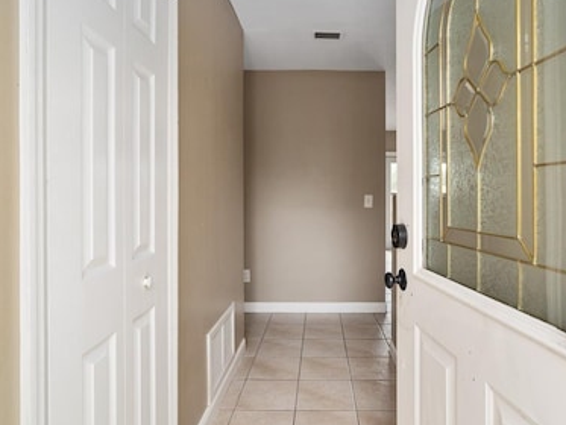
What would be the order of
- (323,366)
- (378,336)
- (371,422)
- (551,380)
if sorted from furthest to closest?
(378,336) → (323,366) → (371,422) → (551,380)

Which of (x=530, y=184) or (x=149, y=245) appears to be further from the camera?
(x=149, y=245)

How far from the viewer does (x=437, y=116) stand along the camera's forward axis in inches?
39.3

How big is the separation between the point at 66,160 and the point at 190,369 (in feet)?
3.93

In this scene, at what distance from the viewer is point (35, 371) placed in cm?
82

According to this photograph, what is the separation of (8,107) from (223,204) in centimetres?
163

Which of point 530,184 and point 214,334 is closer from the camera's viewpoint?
point 530,184

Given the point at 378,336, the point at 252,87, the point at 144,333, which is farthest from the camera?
the point at 252,87

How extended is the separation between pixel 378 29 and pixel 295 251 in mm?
2277

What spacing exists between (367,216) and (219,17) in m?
2.49

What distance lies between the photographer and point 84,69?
95cm

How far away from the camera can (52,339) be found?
2.82 feet

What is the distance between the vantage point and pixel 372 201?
4.03m

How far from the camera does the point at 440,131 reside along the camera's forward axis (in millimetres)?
985

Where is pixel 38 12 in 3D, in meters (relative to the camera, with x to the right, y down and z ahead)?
(-0.46, -0.38, 0.79)

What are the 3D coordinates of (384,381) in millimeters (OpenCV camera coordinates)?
(659, 1059, 2473)

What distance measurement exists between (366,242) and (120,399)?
3181 millimetres

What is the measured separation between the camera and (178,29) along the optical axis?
1.55 metres

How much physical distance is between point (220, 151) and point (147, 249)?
1.07 m

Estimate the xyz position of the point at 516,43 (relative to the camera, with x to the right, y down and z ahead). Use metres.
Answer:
(0.45, -0.32, 0.69)

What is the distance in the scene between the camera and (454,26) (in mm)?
912

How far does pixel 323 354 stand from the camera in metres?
2.96
